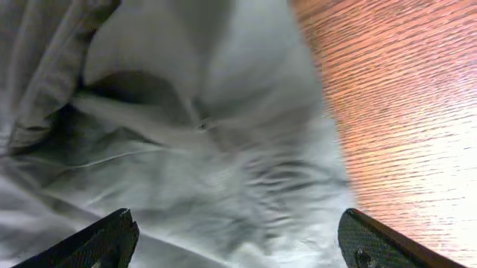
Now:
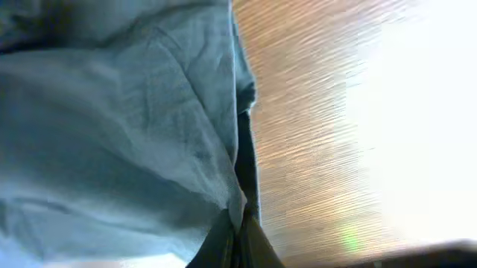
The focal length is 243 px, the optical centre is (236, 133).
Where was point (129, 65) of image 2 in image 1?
[182, 189]
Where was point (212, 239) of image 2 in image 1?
on the gripper
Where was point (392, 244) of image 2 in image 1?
out of view
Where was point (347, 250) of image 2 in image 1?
out of view
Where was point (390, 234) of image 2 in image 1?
out of view
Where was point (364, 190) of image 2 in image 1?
out of view
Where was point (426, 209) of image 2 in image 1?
out of view
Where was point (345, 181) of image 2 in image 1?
out of view
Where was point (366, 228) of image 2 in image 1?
out of view
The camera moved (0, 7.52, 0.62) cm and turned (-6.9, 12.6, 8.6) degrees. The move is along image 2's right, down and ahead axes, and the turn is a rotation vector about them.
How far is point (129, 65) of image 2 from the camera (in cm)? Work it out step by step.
Match in image 1: (182, 189)
Lens distortion: small
Corrected for the turn = (182, 189) rotated by (6.9, -12.6, -8.6) degrees = (132, 174)
Parallax in y = 174 − 65 = 109 px
Pixels from centre = 174 − 133 = 41 px
Depth = (focal length × move down − pixels from centre × move ahead) / parallax = (243 × 7.52 − 41 × 0.62) / 109 = (1827.36 − 25.42) / 109 = 1801.94 / 109 = 16.5 cm
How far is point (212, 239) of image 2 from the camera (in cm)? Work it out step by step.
Match in image 1: it moves with the camera, so can't triangulate
Depth ≈ 6.7 cm
